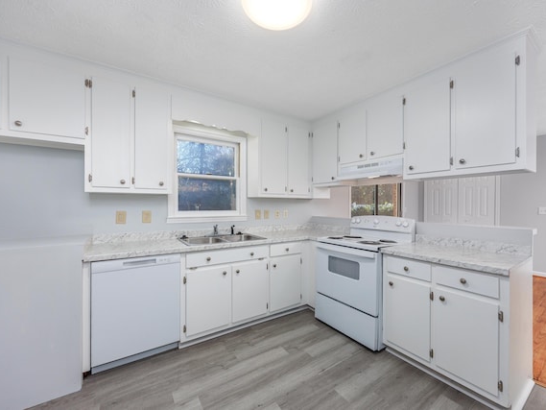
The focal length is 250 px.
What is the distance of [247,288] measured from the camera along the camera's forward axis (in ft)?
8.20

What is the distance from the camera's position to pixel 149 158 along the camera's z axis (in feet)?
7.65

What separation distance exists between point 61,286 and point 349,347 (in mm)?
2266

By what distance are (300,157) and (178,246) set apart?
1.97 meters

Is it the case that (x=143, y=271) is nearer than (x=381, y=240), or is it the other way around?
(x=143, y=271)

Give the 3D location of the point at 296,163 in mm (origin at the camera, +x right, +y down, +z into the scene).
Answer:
(316, -560, 3317)

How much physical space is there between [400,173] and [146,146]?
2445mm

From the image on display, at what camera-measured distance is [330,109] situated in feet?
10.0

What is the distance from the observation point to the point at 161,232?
2.59 m

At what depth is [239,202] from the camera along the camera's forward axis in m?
3.15

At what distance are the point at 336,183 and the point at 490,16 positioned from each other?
1.98 m

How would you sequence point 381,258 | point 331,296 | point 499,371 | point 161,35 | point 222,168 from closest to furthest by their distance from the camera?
point 499,371
point 161,35
point 381,258
point 331,296
point 222,168

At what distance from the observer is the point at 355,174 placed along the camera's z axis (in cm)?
284

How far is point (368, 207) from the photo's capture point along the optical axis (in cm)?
520

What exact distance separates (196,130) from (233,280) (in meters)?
1.69

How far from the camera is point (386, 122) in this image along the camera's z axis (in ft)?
8.25

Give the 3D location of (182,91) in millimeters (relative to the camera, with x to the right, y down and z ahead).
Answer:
(-895, -1132, 2489)

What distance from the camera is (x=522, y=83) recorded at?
1.62 metres

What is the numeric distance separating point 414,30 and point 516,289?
1.78 meters

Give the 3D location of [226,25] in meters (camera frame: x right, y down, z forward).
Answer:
(-0.30, -1.18, 1.63)

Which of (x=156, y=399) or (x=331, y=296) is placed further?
(x=331, y=296)

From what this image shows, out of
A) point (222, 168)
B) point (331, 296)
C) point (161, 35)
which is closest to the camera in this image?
point (161, 35)
